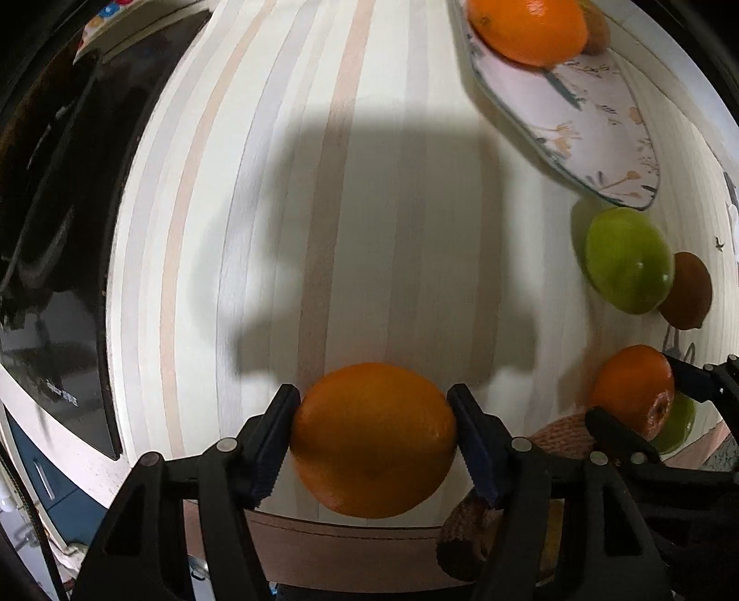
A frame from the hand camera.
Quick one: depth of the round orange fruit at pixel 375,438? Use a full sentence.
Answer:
The scene depth at the round orange fruit at pixel 375,438 is 0.087 metres.
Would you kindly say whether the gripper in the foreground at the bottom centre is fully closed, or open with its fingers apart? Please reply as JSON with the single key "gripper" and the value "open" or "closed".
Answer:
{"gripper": "open"}
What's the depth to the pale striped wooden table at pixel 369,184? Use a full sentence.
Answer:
The pale striped wooden table at pixel 369,184 sits 0.126 metres from the camera.
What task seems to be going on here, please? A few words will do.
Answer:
Picking up and moving fruit
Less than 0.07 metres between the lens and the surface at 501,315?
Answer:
no
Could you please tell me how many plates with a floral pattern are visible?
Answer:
One plate
